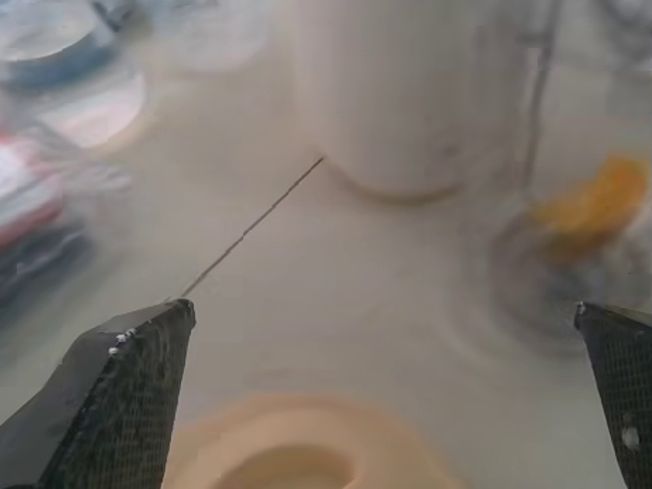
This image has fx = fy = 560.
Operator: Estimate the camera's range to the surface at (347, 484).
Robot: 20.6 cm
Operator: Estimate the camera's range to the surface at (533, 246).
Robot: 29.8 cm
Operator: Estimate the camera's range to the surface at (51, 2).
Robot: 35.9 cm
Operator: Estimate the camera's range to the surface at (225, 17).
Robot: 41.5 cm
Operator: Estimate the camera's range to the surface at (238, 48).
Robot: 43.0 cm
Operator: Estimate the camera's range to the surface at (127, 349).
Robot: 7.1 cm
